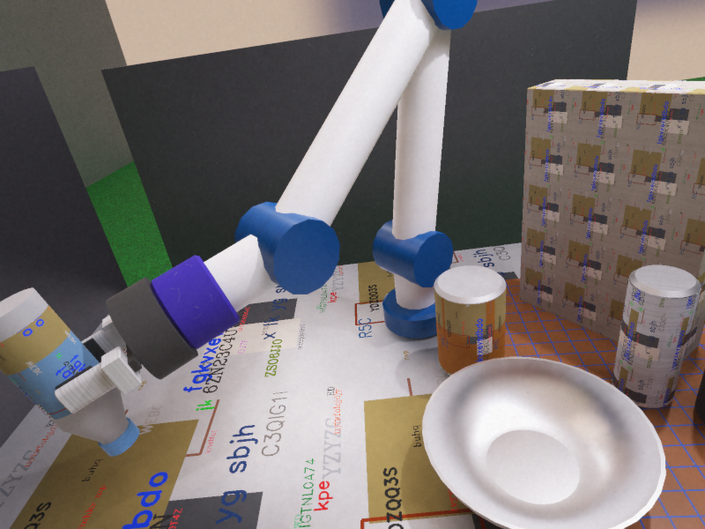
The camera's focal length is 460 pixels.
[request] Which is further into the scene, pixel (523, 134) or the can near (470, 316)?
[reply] Between pixel (523, 134) and the can near (470, 316), the more distant from the lens is pixel (523, 134).
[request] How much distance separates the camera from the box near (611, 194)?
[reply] The camera's distance to the box near (611, 194) comes out to 0.476 metres.
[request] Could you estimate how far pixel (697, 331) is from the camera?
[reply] Looking through the camera, pixel (697, 331) is about 0.493 metres away.
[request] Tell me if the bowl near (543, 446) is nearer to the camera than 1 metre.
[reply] yes
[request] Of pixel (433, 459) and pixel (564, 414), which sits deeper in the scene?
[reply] Comparing how far pixel (433, 459) and pixel (564, 414) are from the camera, the farther is pixel (564, 414).
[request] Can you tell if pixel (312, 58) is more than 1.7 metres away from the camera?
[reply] no
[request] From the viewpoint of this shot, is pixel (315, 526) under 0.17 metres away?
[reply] no
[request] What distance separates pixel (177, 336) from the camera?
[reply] Relative to the camera, pixel (177, 336) sits at a depth of 0.364 metres.
